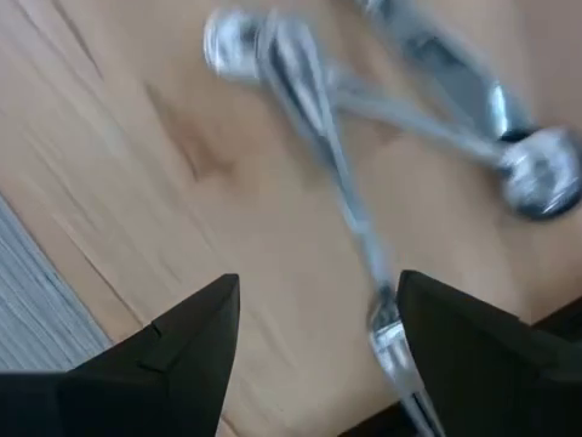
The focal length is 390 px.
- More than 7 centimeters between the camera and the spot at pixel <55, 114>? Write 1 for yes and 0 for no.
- 1
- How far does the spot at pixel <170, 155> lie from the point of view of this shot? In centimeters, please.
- 14.4 centimeters.
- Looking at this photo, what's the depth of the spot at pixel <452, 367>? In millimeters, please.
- 80 millimeters.
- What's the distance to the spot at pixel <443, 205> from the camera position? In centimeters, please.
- 17.3 centimeters.
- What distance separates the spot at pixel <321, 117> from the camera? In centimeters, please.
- 14.7 centimeters.
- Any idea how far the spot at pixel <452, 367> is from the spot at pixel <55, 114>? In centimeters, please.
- 14.2 centimeters.
